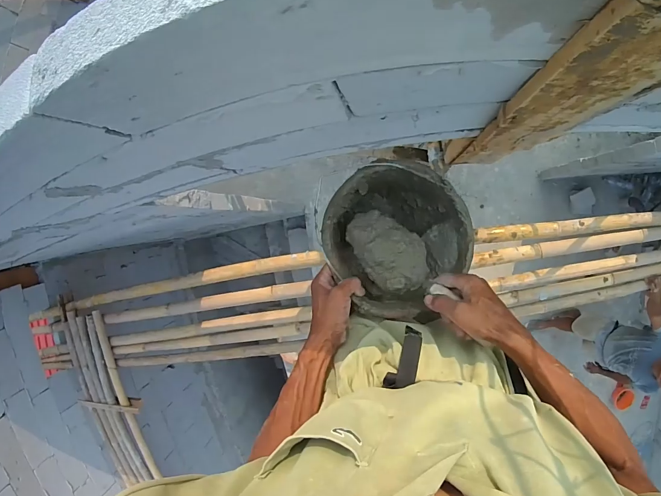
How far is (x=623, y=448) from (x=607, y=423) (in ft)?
0.130

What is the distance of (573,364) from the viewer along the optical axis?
7.635 feet

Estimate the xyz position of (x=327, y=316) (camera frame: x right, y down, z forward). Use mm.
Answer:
(-6, 96, 530)

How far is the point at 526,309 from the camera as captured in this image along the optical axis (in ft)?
4.348

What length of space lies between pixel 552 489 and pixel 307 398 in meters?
0.344

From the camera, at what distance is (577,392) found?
1.167 ft

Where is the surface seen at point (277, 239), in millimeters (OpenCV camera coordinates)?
(-525, -83, 3633)

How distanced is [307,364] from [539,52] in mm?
492

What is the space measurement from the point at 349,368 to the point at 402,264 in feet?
0.569

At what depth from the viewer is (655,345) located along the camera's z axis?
1.357 metres

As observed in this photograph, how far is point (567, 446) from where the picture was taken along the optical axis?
0.246 m

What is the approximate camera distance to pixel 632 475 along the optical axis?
24.7 centimetres

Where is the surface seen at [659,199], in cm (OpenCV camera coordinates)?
(280.9, -50.1, 228.8)

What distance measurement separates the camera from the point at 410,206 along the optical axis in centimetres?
66.8

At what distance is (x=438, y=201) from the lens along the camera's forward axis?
24.27 inches

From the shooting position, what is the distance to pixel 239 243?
3602mm
